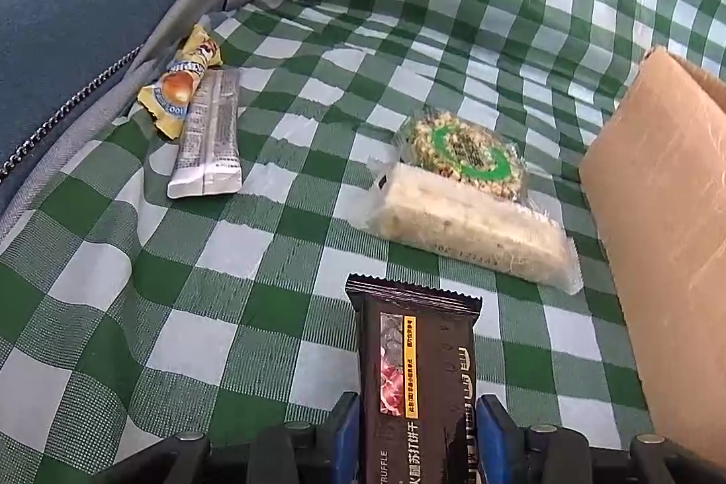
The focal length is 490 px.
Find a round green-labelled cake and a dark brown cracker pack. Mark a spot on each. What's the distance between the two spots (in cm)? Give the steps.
Round green-labelled cake: pixel (461, 155), depth ≈ 30.8 cm
Dark brown cracker pack: pixel (419, 413), depth ≈ 14.8 cm
Offset across the image ≈ 12.6 cm
Depth offset = 30.8 - 14.8 = 16.0 cm
Straight-line distance = √(offset across the image² + depth offset²) = √(12.6² + 16.0²) = 20.4 cm
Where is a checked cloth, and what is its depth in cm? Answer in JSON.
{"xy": [104, 269], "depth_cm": 17.3}
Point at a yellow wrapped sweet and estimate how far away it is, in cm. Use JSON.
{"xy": [181, 82], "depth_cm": 27.0}
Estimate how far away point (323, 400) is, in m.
0.192
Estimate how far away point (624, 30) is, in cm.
50.0
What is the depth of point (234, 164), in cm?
24.9
